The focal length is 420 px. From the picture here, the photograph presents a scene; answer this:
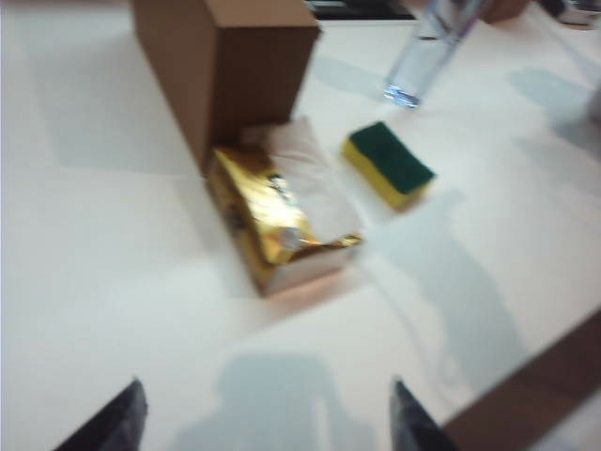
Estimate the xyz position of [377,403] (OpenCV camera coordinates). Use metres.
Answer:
(0.060, 0.155, 0.376)

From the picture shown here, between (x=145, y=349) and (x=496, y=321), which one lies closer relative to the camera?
(x=145, y=349)

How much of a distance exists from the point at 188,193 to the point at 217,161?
5.4cm

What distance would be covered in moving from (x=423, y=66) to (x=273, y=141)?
0.948ft

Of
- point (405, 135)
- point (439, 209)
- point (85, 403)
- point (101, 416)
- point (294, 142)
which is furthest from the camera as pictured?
point (405, 135)

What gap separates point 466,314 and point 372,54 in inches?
17.36

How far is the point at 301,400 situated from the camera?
0.356 meters

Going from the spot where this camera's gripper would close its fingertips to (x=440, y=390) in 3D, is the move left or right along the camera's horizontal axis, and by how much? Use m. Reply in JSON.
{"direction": "right", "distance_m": 0.134}

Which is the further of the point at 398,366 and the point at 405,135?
the point at 405,135

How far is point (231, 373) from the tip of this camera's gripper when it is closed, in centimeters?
27.3

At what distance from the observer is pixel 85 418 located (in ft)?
0.989

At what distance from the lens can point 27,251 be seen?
350 mm

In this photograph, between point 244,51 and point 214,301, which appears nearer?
point 244,51

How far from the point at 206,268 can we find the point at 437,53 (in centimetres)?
41.3

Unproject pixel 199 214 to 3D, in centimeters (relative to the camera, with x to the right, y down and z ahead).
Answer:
(-10.8, -1.2, 42.1)

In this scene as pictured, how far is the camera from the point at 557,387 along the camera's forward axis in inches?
18.26

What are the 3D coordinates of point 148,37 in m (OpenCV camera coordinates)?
(-0.177, -0.210, 0.475)

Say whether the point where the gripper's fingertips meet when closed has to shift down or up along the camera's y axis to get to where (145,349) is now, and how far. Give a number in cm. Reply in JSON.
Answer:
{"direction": "down", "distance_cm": 5.9}

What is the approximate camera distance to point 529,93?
0.799 metres

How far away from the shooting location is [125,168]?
1.382ft

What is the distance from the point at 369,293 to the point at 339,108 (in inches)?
10.88

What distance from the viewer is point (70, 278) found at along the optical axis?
349 millimetres

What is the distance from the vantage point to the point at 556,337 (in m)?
0.489

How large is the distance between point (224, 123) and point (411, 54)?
1.064 ft

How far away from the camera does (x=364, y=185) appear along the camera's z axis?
0.521 m

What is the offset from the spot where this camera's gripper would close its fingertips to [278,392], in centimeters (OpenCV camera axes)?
(-1.6, 9.9, 25.9)

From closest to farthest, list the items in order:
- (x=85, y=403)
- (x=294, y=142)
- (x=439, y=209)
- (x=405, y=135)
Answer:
(x=85, y=403) → (x=294, y=142) → (x=439, y=209) → (x=405, y=135)
